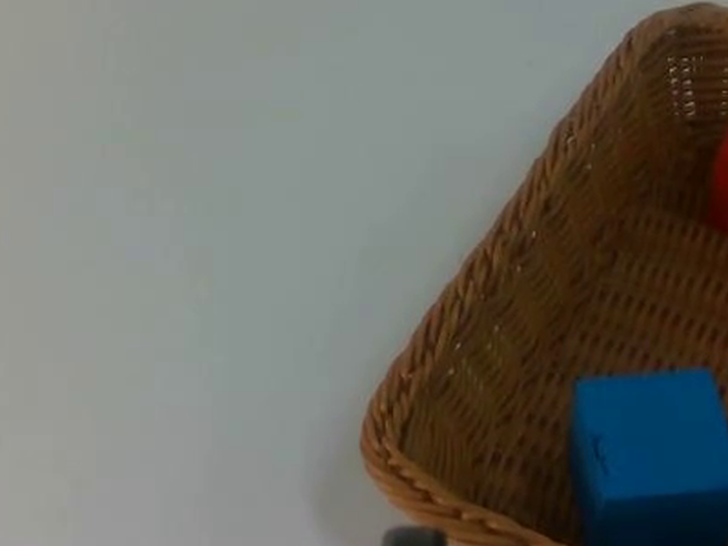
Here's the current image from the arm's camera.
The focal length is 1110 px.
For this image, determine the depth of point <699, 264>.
49.7 centimeters

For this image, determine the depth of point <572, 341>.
47.6 centimeters

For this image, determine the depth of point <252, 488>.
45.2 centimeters

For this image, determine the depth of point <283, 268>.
52.9 centimeters

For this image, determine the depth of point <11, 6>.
68.8 centimeters

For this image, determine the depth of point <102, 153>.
59.3 centimeters

